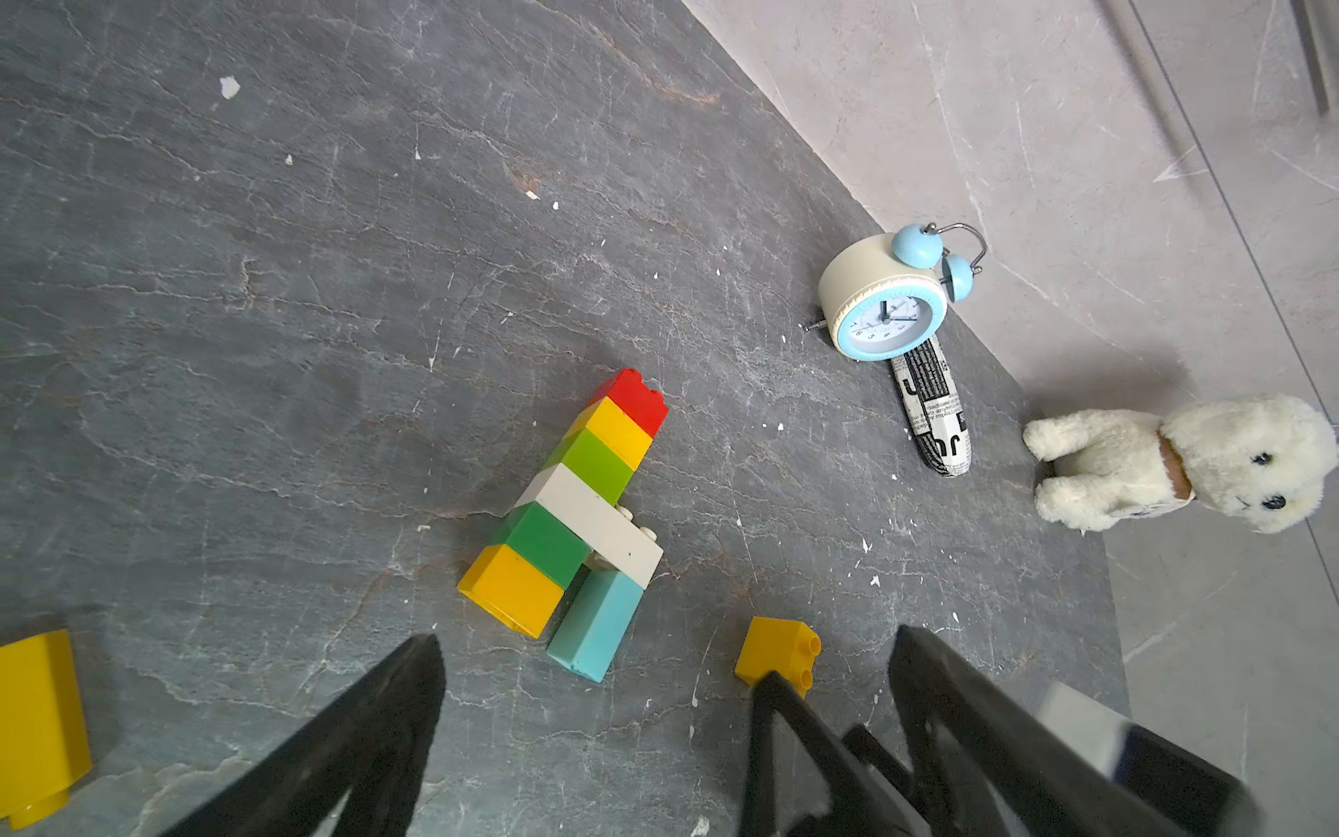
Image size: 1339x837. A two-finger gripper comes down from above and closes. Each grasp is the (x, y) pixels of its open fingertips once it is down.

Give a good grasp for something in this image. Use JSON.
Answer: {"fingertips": [[548, 382], [648, 495]]}

